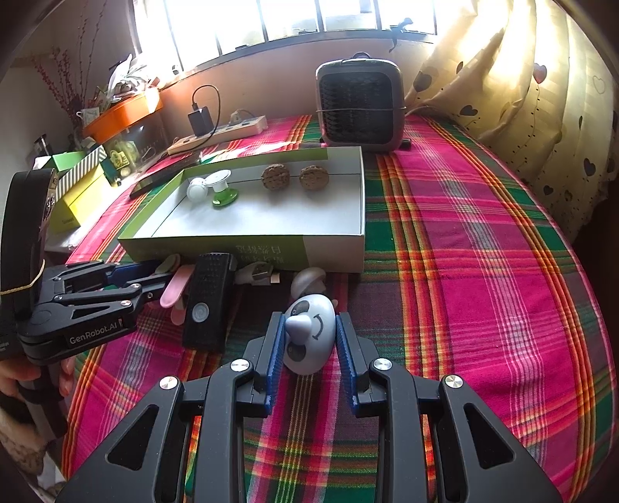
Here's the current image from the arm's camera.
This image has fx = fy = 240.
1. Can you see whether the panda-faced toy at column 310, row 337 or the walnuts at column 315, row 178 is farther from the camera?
The walnuts is farther.
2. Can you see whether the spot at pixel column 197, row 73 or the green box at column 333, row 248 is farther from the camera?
The spot at pixel column 197, row 73 is farther.
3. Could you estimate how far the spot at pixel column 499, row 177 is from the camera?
Around 23.0cm.
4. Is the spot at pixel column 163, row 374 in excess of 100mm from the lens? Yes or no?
Yes
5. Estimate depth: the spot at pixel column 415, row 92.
I'd estimate 39.0cm.
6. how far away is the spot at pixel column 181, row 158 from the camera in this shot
Maybe 46.3cm.
